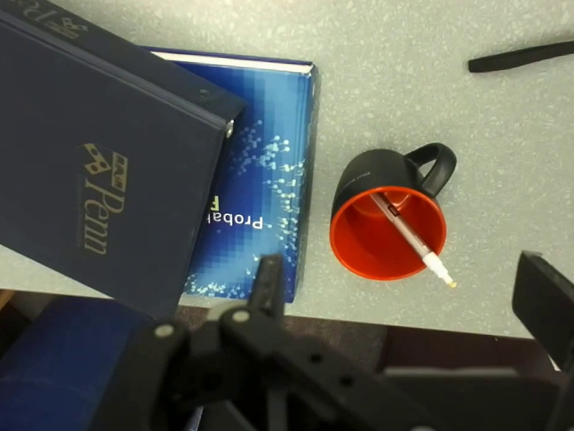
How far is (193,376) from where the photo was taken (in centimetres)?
11.3

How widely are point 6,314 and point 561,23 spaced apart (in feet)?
6.328

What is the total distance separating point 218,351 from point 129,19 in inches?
12.53

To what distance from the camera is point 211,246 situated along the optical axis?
0.421 metres

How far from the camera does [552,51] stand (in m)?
0.312

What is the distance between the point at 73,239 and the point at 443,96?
0.346 meters

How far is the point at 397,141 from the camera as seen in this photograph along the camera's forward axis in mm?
381

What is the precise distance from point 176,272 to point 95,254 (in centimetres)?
8.0

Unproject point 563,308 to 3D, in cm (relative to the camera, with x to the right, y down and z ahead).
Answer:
(8.1, 2.7, 12.5)

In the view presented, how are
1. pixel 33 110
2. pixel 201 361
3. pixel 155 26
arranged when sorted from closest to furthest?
pixel 201 361 → pixel 33 110 → pixel 155 26

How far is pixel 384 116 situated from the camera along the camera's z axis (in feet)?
1.213

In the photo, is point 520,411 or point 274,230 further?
point 274,230

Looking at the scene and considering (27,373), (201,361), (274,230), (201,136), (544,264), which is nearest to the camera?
(201,361)

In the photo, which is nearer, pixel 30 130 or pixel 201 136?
pixel 201 136

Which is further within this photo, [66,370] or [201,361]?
[66,370]

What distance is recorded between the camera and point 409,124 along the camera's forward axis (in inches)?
14.62

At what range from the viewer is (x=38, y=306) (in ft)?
5.604

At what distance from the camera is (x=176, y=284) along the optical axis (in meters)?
0.405

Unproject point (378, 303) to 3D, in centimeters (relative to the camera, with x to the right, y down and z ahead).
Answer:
(10.3, 9.9, 48.8)

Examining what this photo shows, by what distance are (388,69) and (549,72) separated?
126 mm

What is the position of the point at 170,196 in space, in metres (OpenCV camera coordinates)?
(-0.086, -0.014, 0.333)

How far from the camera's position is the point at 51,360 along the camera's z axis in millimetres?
1317

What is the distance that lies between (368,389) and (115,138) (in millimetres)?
282
